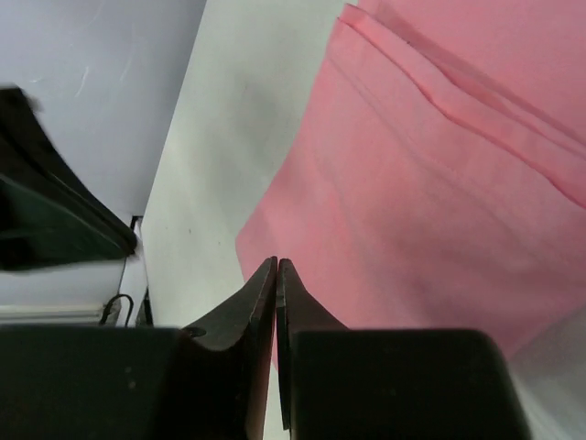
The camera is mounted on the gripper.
- What's nearer the camera in this picture, point (56, 191) or point (237, 395)?
- point (237, 395)
- Along the viewing direction, how far away is point (543, 97)? Round it.
- about 6 in
- Is it point (45, 73) or point (375, 38) that's closer to the camera?
- point (375, 38)
